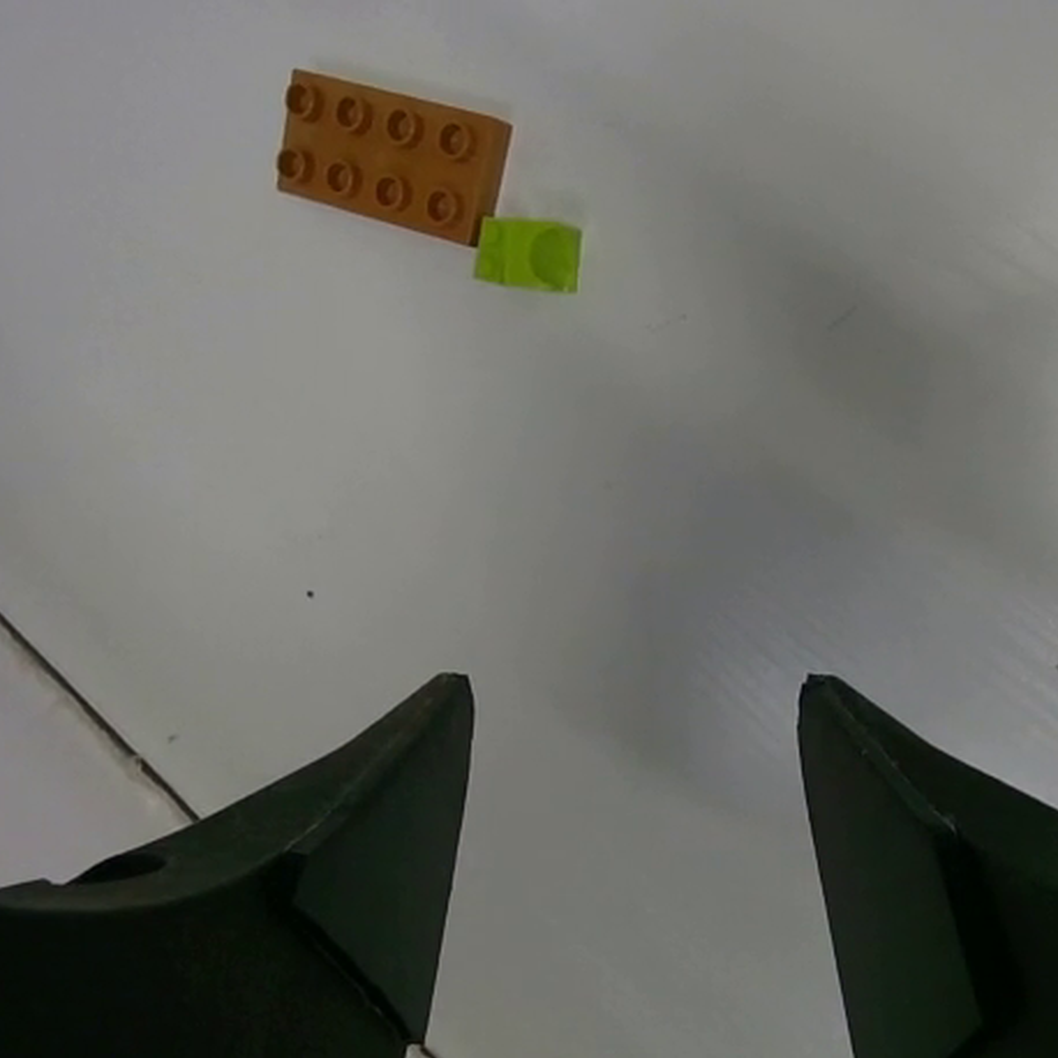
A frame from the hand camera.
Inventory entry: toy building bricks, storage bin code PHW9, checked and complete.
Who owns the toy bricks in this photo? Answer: I can't tell from the photo who owns them.
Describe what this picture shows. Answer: An orange-brown studded toy brick and a smaller lime-green piece lie next to each other on a pale surface, with two dark gripper fingers in the foreground.
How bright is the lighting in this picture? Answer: The lighting is fairly dim, with soft shadows across the pale surface.
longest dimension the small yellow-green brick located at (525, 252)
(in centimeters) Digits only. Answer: 2.7
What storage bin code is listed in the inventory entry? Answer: The storage bin code listed is PHW9.
